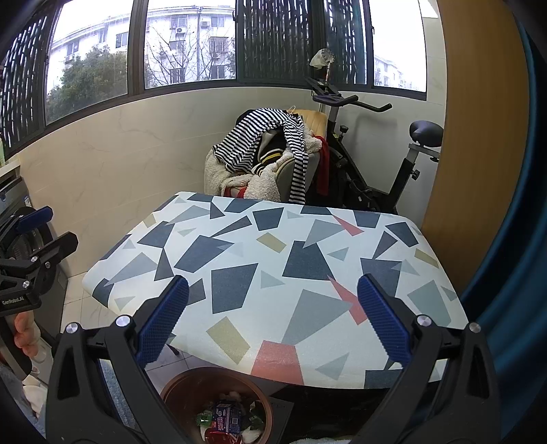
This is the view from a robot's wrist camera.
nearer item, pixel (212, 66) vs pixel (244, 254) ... pixel (244, 254)
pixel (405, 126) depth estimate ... 1.020 m
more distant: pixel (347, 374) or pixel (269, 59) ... pixel (269, 59)
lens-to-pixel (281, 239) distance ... 0.575 m
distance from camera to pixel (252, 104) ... 1.265 m
